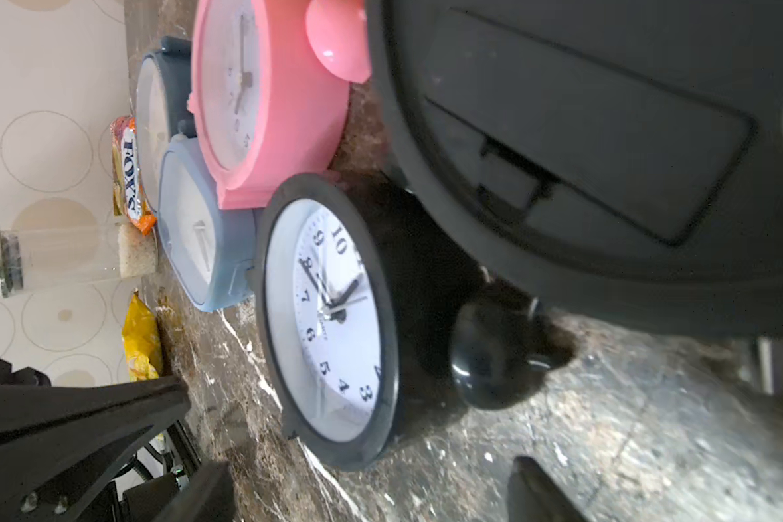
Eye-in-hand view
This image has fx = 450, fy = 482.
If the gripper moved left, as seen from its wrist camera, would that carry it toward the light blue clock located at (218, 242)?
Yes.
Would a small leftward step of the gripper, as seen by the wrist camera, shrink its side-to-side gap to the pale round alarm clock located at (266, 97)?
Yes.
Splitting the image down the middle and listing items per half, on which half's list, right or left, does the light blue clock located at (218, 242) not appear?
Right.
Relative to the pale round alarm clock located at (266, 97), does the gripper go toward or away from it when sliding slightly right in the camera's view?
Away from.
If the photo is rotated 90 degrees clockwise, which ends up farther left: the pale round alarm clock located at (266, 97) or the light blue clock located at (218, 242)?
The light blue clock.
